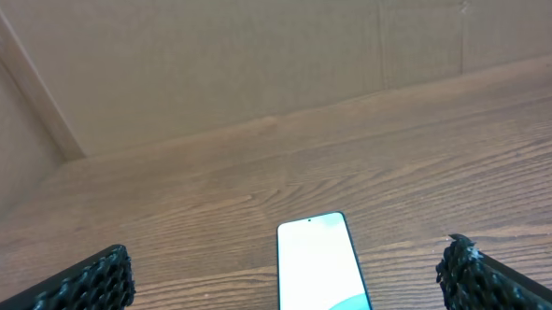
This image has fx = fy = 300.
Which of the surface at (x=350, y=192) and the surface at (x=367, y=135) is at the front, depth-wise?
=> surface at (x=350, y=192)
The surface at (x=219, y=272) and the surface at (x=147, y=232): how much farther off is the second one, in inches? Number only.
=> 3.4
Find the depth of the surface at (x=310, y=134). Give it in inches. Number only.
=> 20.2
Range to the surface at (x=439, y=301), in inches? Number only.
=> 9.2
